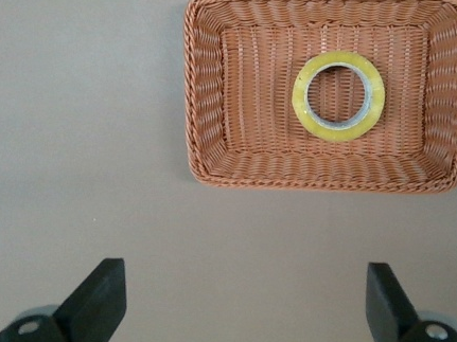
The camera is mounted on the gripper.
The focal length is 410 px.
(1) Give me the in-plane correction for aiming the gripper at the tape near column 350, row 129.
1) 108 mm left; 30 mm up
2) 108 mm right; 30 mm down
3) 108 mm left; 30 mm down
4) 108 mm right; 30 mm up
Solution: 4
(2) Estimate the straight-line distance from the gripper tips to the brown basket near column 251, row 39.
1) 430 mm
2) 1022 mm
3) 663 mm
Solution: 1
(3) What distance along the pointing axis separates the jaws from the tape?
1) 246 mm
2) 361 mm
3) 167 mm
4) 114 mm
Solution: 2
